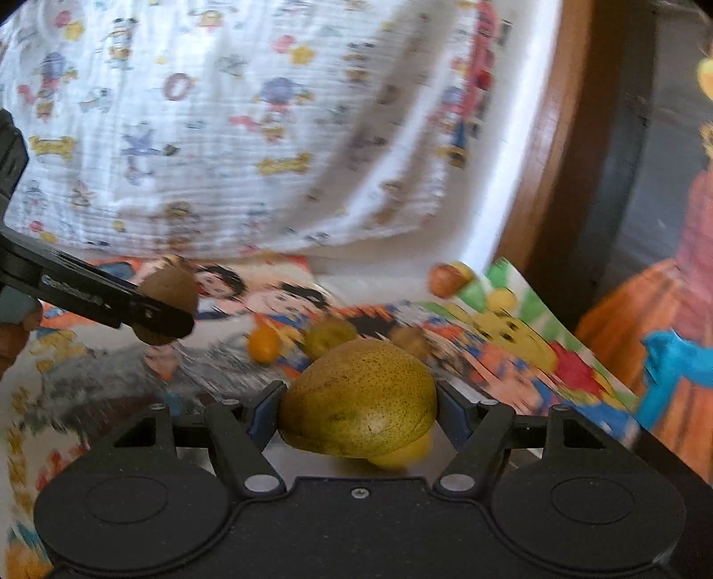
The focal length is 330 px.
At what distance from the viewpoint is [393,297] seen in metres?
0.543

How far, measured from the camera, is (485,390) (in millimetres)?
328

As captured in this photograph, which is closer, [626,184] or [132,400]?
[132,400]

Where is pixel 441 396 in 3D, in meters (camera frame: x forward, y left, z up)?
(0.121, -0.031, -0.034)

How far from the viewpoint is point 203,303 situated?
36.1 centimetres

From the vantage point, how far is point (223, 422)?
0.260 feet

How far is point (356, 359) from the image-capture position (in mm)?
122

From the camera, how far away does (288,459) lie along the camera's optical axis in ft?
0.694

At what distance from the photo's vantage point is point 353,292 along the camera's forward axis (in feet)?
1.676

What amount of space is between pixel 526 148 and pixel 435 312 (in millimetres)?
378

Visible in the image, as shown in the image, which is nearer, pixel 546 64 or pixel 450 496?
pixel 450 496

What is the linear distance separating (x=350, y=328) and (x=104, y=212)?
321mm

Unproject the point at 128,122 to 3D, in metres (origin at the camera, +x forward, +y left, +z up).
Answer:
(0.263, 0.261, 0.209)

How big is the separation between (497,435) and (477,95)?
2.065ft

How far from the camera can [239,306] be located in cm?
37.8

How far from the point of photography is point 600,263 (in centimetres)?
61.5

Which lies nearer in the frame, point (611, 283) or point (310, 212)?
point (310, 212)

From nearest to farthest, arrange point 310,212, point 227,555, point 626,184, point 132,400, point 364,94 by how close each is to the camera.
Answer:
point 227,555 → point 132,400 → point 364,94 → point 310,212 → point 626,184

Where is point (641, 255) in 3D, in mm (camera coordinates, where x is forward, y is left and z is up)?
(526, -611, 112)

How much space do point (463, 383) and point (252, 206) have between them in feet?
1.075

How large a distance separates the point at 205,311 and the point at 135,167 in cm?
19.2

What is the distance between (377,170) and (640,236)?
0.591 m

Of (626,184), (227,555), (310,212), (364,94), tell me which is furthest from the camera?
(626,184)
